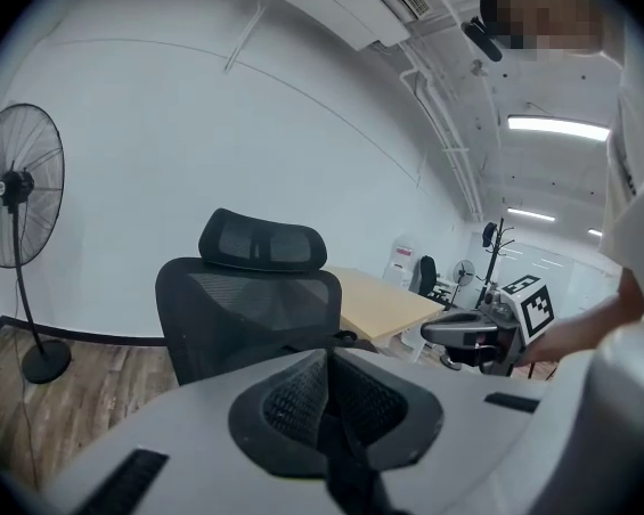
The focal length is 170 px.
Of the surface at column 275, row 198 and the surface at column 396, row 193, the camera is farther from the surface at column 396, row 193.
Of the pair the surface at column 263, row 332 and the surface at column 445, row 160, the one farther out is the surface at column 445, row 160.
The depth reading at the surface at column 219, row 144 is 92.0 centimeters.
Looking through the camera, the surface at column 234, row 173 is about 103.1 centimeters away.
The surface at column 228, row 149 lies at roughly 96.3 centimeters from the camera.
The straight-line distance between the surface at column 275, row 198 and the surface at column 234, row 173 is 34.2 centimeters.
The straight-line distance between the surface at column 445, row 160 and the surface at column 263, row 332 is 411.1 centimeters.
